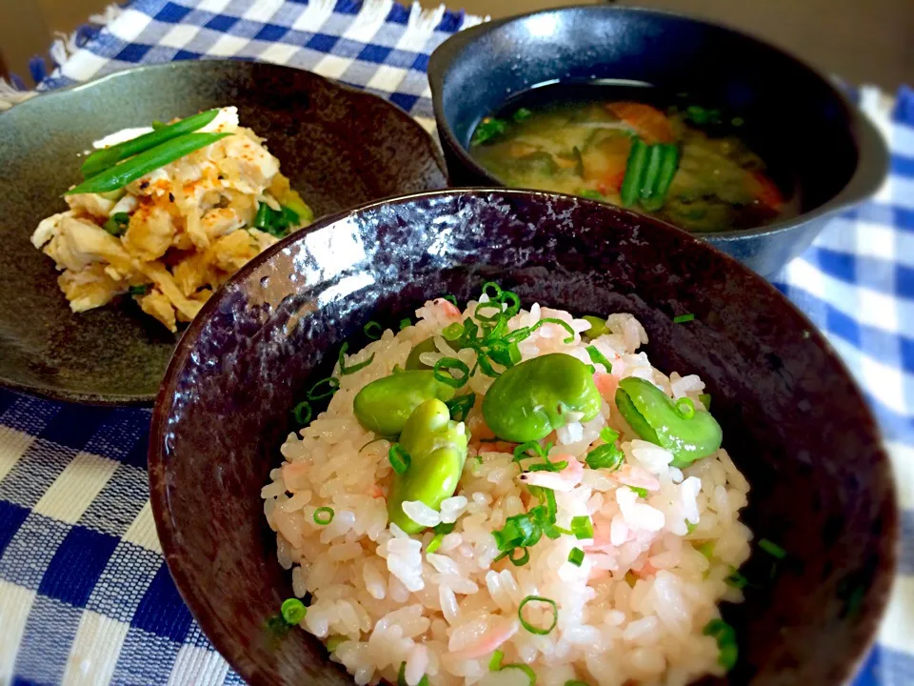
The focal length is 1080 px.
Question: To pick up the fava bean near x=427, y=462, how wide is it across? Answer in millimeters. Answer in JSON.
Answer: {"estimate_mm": 13}

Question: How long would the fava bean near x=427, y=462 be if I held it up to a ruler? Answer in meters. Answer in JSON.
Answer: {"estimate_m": 0.025}

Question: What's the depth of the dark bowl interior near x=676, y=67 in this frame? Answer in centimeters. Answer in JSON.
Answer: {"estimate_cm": 31.8}

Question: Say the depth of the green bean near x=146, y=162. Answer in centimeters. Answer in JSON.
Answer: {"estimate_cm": 29.6}

